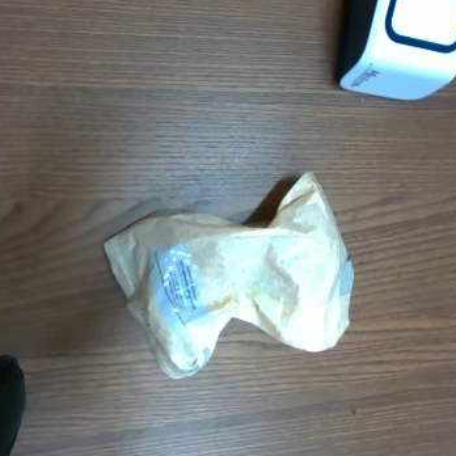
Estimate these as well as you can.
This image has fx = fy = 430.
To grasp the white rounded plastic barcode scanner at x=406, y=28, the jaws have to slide right.
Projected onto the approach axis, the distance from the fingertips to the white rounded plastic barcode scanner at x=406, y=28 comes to 289 millimetres.
